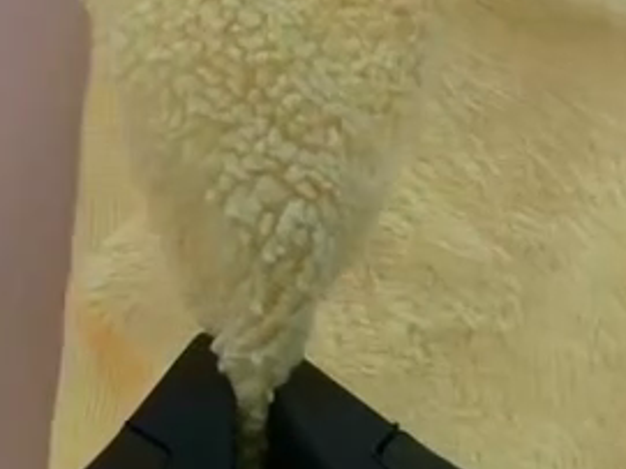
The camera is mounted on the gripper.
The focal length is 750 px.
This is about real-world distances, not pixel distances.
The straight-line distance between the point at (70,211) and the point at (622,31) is 12.5 centimeters.
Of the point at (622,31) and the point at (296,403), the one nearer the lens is the point at (296,403).
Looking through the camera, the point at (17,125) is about 15.2 centimeters away.
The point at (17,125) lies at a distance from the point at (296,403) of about 10.1 centimeters.
